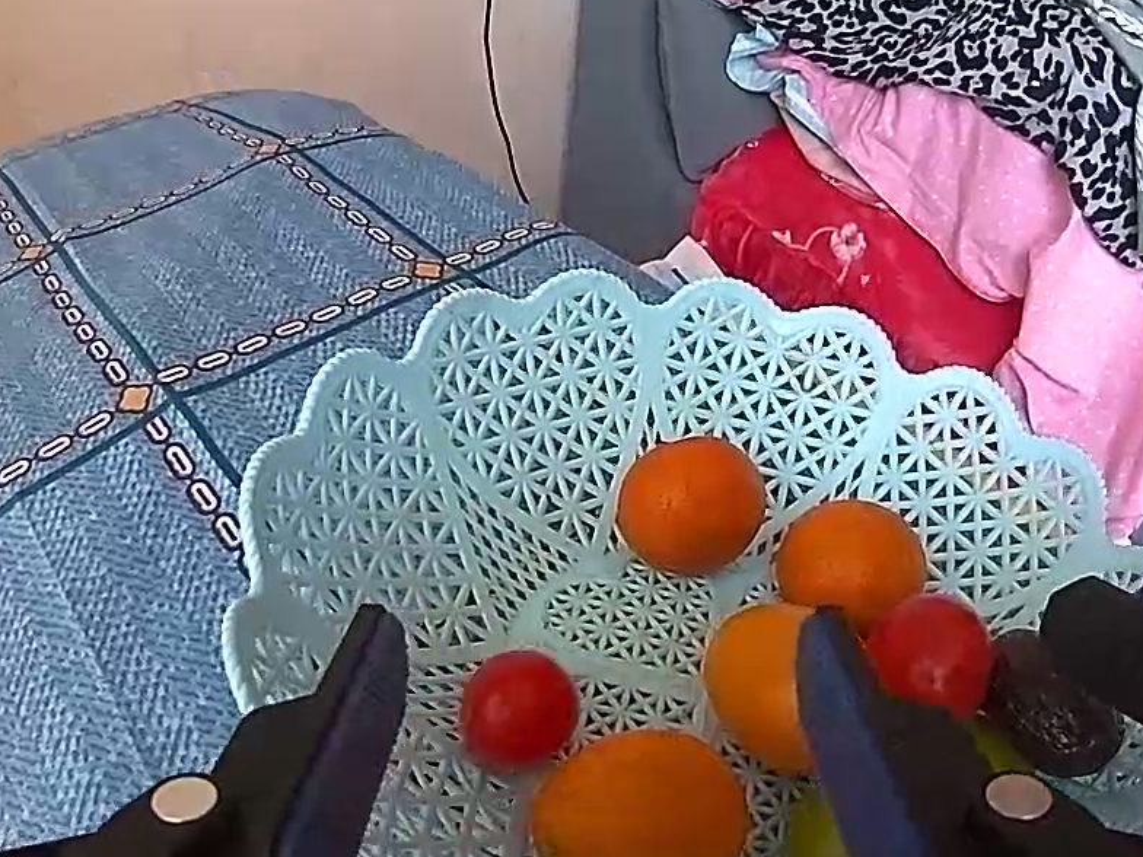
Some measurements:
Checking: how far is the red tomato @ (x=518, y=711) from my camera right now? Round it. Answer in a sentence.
The depth is 18 centimetres.
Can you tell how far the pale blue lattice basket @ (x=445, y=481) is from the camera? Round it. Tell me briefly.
Roughly 23 centimetres.
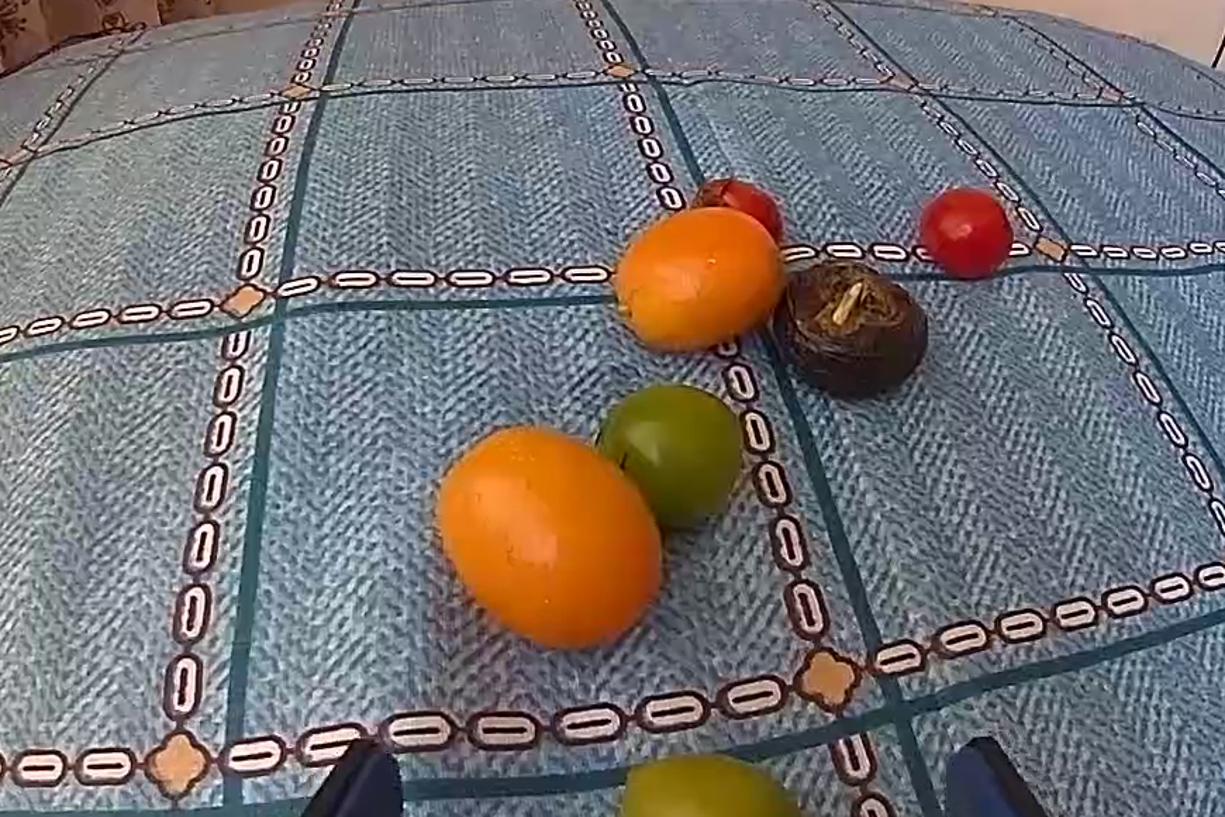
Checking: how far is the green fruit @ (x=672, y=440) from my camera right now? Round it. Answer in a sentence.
The depth is 17 centimetres.
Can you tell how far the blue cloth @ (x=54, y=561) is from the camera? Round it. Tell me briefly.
Roughly 16 centimetres.
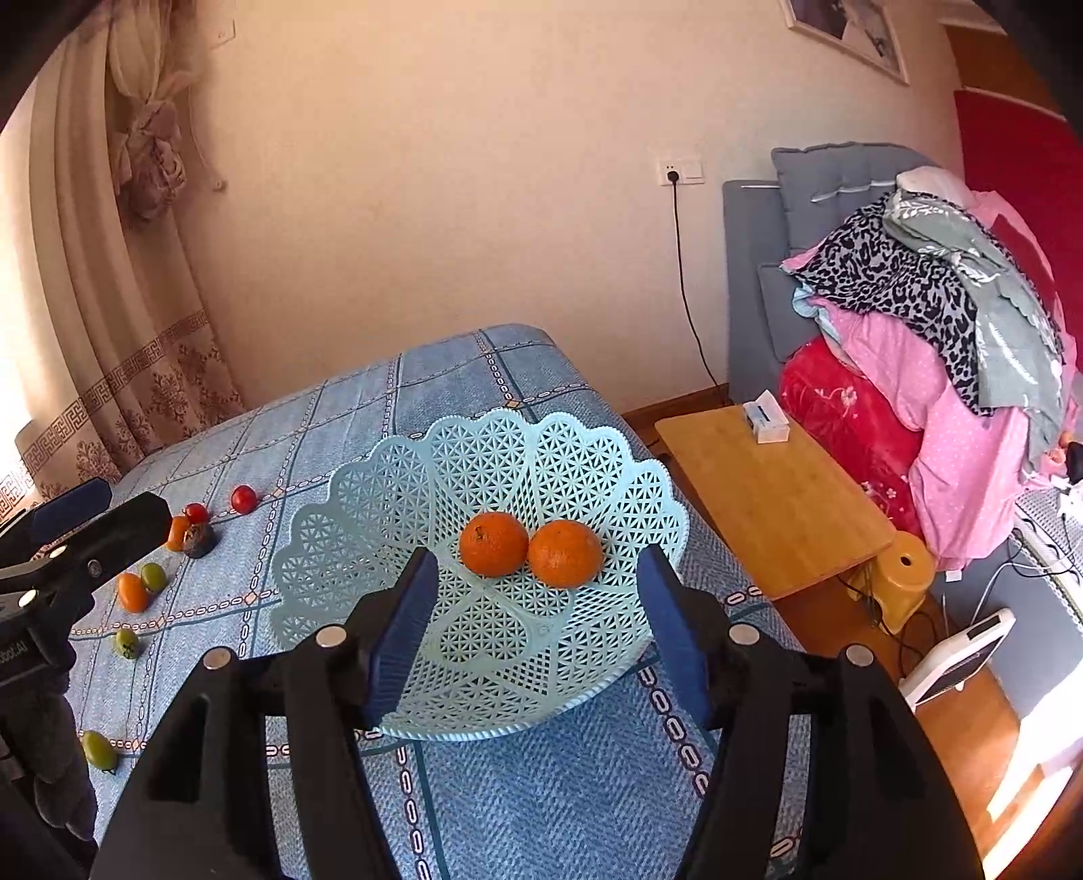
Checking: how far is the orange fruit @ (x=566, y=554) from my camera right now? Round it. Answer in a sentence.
The depth is 21 centimetres.
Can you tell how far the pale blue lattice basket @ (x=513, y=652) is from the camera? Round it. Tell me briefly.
Roughly 19 centimetres.
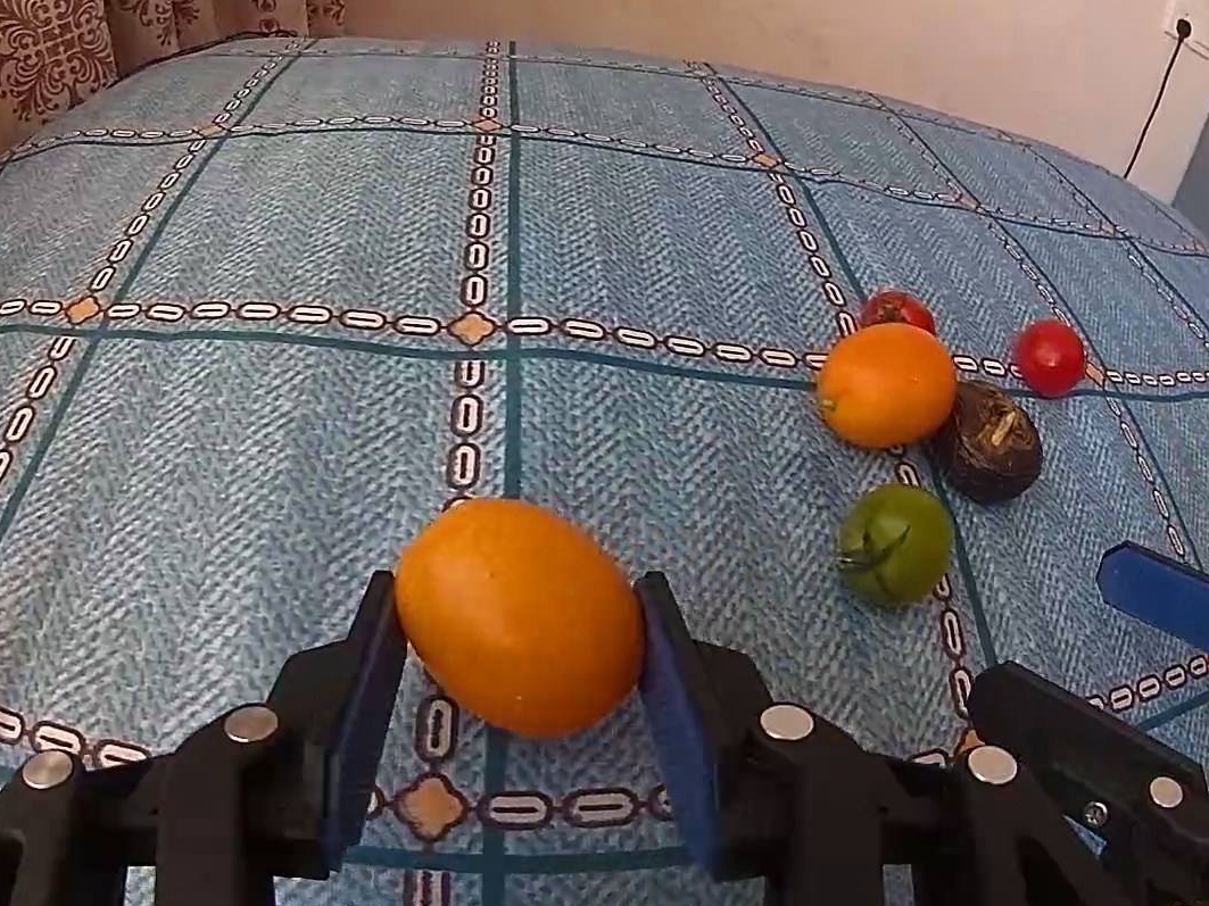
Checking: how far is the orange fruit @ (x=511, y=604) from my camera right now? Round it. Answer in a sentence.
The depth is 10 centimetres.
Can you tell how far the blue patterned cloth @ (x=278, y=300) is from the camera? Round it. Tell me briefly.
Roughly 20 centimetres.
